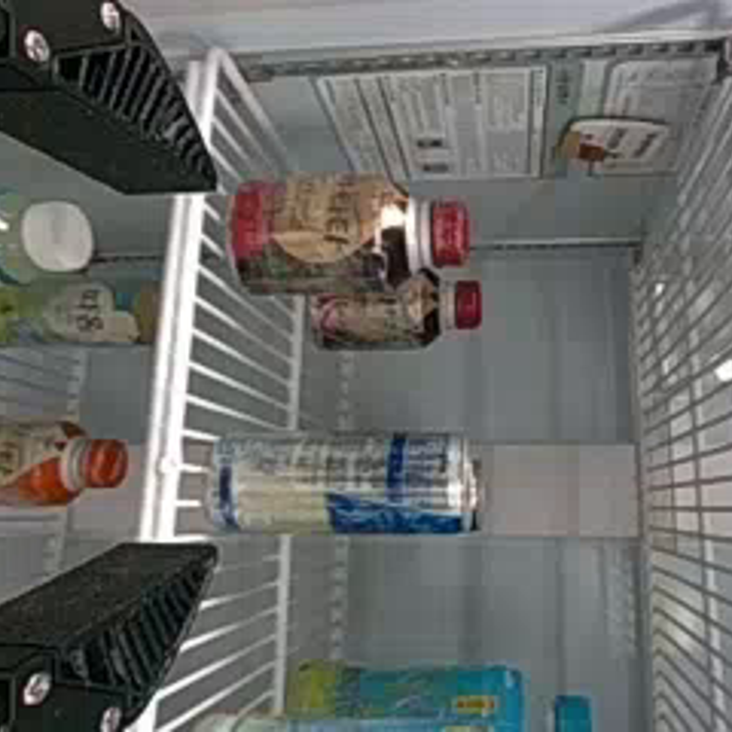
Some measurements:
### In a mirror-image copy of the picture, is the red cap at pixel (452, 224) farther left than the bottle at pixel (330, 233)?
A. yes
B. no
A. yes

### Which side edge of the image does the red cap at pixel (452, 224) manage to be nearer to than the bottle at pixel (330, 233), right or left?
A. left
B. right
B. right

